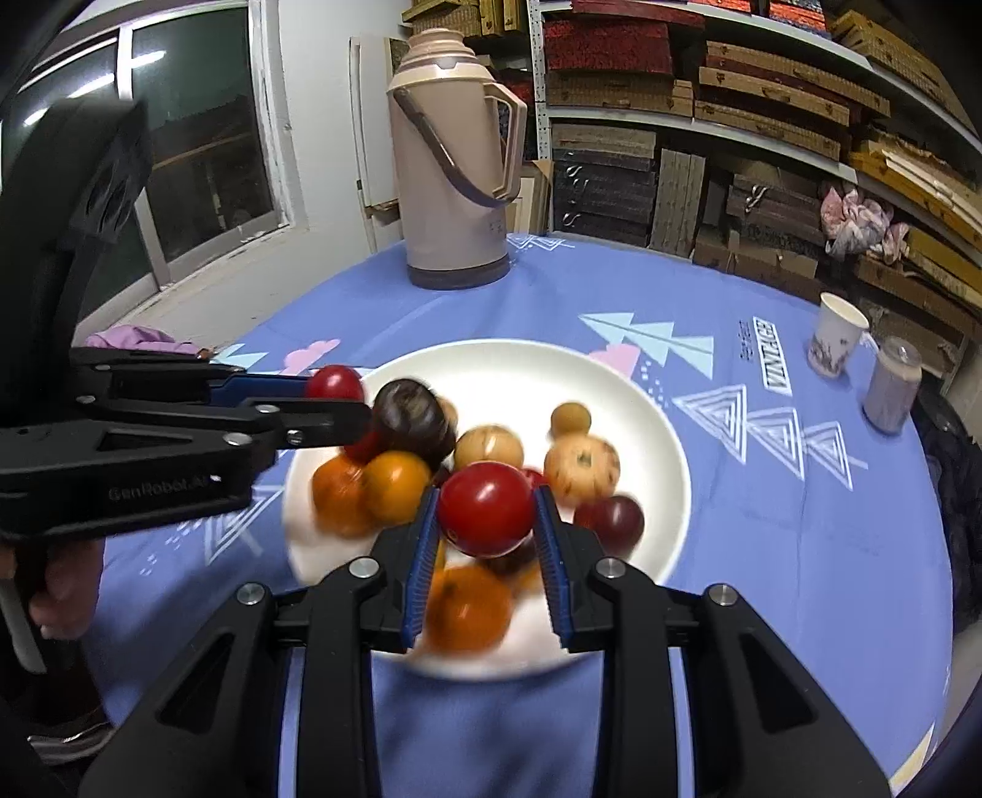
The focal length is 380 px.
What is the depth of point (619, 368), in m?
0.344
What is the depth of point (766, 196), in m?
0.837
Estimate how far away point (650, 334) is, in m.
0.386
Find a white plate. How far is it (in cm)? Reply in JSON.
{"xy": [509, 383], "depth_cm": 31.2}
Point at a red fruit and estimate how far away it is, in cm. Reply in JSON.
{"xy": [485, 505], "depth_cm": 10.3}
